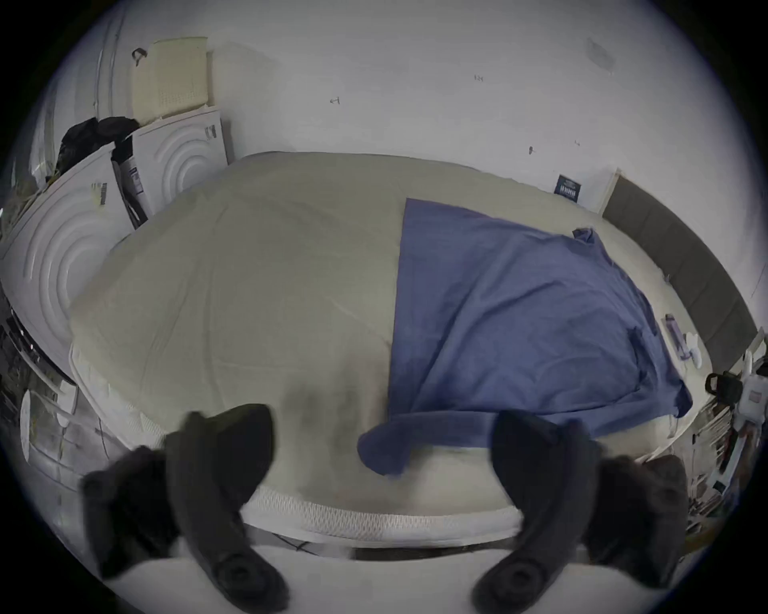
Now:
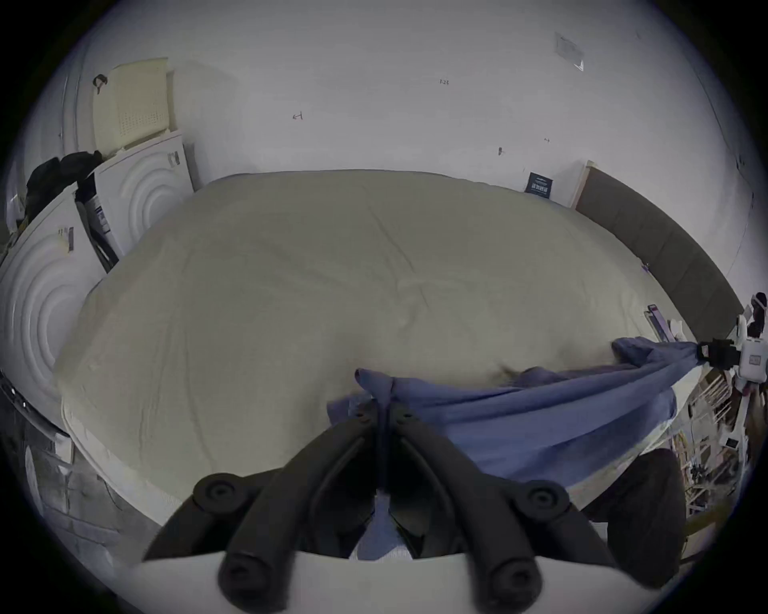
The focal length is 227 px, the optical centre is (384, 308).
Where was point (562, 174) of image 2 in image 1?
[591, 180]
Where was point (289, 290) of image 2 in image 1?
[317, 243]
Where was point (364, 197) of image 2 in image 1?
[395, 178]
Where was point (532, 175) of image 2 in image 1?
[561, 178]
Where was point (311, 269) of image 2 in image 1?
[340, 228]
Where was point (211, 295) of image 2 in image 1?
[240, 244]
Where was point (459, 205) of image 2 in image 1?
[486, 194]
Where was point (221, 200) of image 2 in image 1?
[255, 172]
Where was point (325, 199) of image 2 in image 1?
[357, 176]
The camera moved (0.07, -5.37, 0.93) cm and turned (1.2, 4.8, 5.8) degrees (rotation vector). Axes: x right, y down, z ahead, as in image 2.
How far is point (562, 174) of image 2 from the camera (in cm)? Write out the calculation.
In image 1: (591, 180)
Lens distortion: too large to triangulate
Depth by eye ≈ 90.3 cm
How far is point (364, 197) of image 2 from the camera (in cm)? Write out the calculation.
In image 1: (395, 178)
Lens distortion: too large to triangulate
Depth by eye ≈ 58.7 cm
